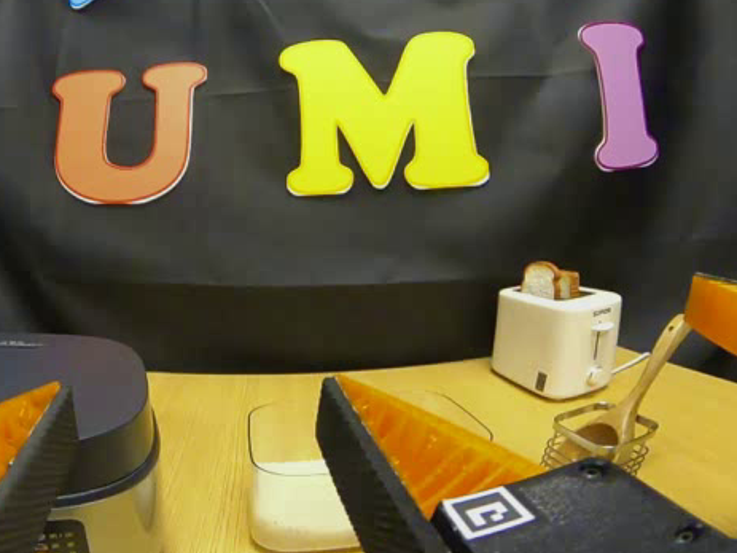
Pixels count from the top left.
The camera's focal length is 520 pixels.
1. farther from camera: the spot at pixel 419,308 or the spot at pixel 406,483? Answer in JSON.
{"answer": "spot at pixel 419,308"}
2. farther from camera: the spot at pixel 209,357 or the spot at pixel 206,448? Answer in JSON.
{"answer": "spot at pixel 209,357"}
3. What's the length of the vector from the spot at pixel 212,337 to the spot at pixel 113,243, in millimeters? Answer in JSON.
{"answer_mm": 243}
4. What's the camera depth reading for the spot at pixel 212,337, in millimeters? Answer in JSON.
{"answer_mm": 800}
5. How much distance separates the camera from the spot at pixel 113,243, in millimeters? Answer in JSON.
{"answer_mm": 754}
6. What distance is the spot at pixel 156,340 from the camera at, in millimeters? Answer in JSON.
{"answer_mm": 793}
